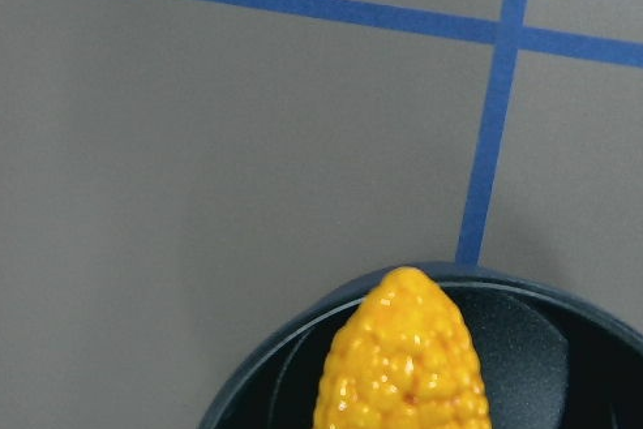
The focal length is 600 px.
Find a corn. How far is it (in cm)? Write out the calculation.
Position in the image: (402, 423)
Endpoints: (318, 397), (485, 397)
Apparent size = 485 − 318 = 167 px
Real size ≈ 4.5 cm
Depth = focal length × real size ÷ apparent size = 600 × 4.5 ÷ 167 = 16.2 cm
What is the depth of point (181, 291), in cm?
27.1
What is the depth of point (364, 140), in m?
0.26
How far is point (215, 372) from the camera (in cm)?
27.1
